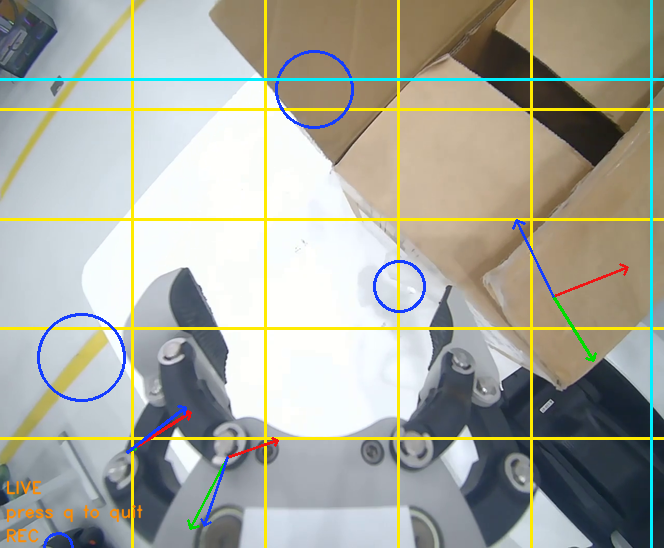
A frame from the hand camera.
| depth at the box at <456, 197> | 17.5 cm |
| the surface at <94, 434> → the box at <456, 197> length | 196.3 cm |
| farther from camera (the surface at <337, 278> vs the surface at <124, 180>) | The surface at <124, 180> |
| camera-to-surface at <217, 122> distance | 41.6 cm |
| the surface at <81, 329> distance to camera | 129.3 cm |
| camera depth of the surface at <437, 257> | 18.0 cm |
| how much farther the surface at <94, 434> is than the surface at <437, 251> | 107.2 cm |
